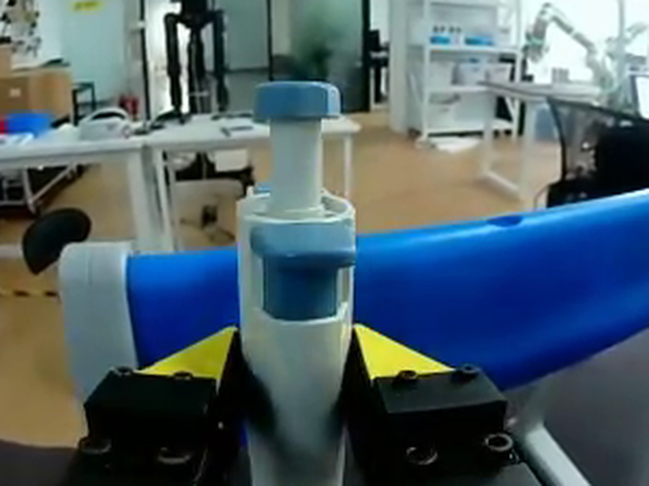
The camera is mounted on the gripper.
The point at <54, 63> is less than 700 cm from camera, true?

yes

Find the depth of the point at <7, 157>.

The camera is 134 cm from the point at <7, 157>.

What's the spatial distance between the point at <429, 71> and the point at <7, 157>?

Best guess: 378 cm.

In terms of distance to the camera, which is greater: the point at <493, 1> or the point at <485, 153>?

The point at <493, 1> is further.

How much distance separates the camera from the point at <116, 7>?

Estimated at 463 cm.

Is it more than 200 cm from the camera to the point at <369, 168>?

yes

